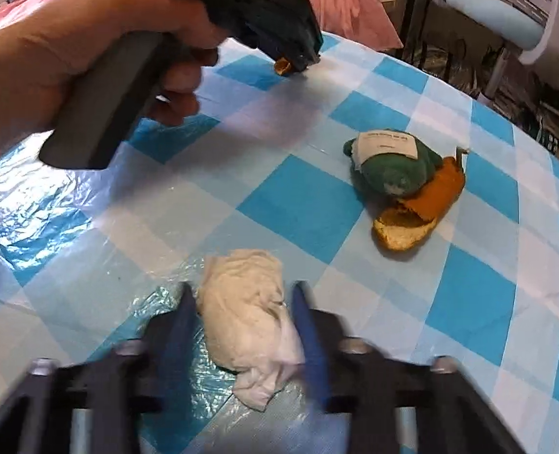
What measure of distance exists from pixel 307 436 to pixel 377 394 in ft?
0.188

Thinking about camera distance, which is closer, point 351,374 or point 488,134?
point 351,374

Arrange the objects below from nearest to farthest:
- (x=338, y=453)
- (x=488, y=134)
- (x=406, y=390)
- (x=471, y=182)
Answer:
(x=406, y=390) < (x=338, y=453) < (x=471, y=182) < (x=488, y=134)

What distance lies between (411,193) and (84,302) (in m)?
0.178

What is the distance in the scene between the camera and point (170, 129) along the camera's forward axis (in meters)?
0.195

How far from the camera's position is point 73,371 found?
0.066 metres

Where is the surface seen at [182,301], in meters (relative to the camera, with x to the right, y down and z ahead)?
(-0.037, 0.029, 0.110)

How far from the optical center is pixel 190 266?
138 mm

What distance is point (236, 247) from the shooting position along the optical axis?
0.147 meters

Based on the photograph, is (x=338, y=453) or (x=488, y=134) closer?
(x=338, y=453)

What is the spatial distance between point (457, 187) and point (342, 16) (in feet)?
1.597

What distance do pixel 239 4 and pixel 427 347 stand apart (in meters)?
0.186

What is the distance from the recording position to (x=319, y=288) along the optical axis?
13.9cm

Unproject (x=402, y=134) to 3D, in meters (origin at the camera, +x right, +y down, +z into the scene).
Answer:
(0.078, -0.056, 0.169)

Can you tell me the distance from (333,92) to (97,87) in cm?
19.4

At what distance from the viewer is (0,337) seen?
0.095 meters

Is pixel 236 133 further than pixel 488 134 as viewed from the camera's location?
No

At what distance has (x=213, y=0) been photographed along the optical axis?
4.26 inches

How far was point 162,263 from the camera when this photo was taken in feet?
0.450

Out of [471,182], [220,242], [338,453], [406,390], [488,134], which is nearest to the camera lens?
[406,390]

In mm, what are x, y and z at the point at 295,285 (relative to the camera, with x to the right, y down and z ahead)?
(7, 25, 126)

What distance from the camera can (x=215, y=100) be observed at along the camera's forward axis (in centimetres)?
21.9

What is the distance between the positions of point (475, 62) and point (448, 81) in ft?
0.763
